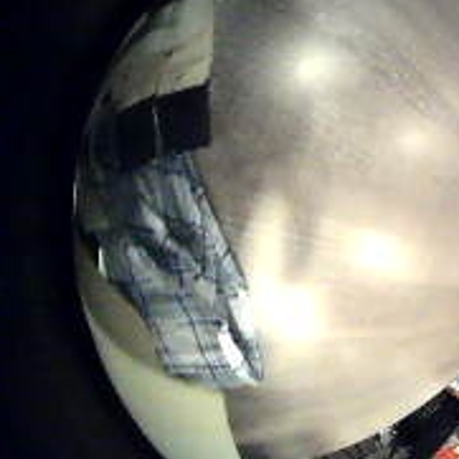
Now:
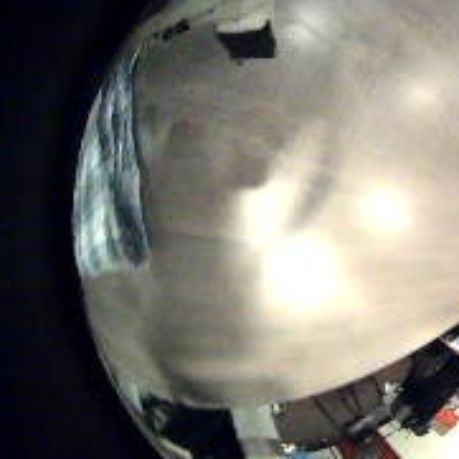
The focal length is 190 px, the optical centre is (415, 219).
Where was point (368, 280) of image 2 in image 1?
[422, 345]
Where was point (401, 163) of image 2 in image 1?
[451, 262]
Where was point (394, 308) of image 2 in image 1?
[432, 362]
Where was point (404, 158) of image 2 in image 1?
[453, 258]
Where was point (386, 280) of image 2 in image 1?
[431, 342]
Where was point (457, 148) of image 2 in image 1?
out of view
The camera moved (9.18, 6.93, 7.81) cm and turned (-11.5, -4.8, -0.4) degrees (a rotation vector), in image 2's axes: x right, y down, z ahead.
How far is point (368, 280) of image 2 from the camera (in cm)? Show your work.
Match in image 1: (422, 345)
Lens distortion: too large to triangulate
Depth ≈ 22.8 cm
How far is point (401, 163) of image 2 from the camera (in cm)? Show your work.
Match in image 1: (451, 262)
Lens distortion: small
Corrected for the turn = (451, 262) rotated by (11.5, 4.8, 0.4) degrees = (467, 224)
Parallax in x = 467 - 401 = 66 px
Pixels from centre = 467 - 415 = 52 px
Depth = (focal length · move right - pixels from centre · move ahead) / parallax = (190 · 9.18 - 52 · 7.81) / 66 = (1744.2 - 406.12) / 66 = 1338.08 / 66 = 20.3 cm
